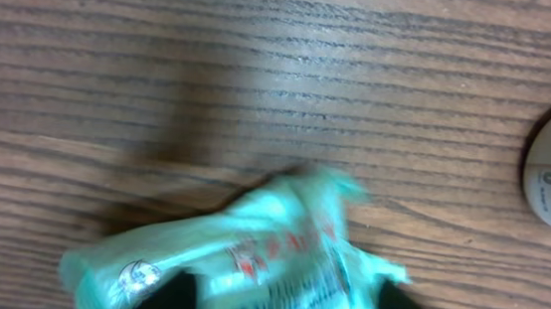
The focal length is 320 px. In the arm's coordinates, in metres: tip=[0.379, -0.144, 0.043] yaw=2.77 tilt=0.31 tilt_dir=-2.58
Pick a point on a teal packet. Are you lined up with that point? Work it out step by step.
Teal packet: at (288, 282)
Spot straight below the gripper: (271, 249)
Error right in the picture ~ 0.006 m
Error up in the picture ~ -0.012 m
Picture right, in the arm's axes = (cos(yaw), sin(yaw)) = (cos(2.77), sin(2.77)) = (-0.932, 0.363)
Picture up, in the arm's axes = (-sin(yaw), cos(yaw)) = (-0.363, -0.932)
Move = error right * picture right + error up * picture up = 0.006 * (-0.932, 0.363) + (-0.012) * (-0.363, -0.932) = (-0.001, 0.013) m
New position = tip + move = (0.379, -0.144) + (-0.001, 0.013) = (0.378, -0.131) m
Distance to move = sqrt((-0.001)**2 + 0.013**2) = 0.013 m
Lined up (within 0.02 m)? 0.013 < 0.02, so yes
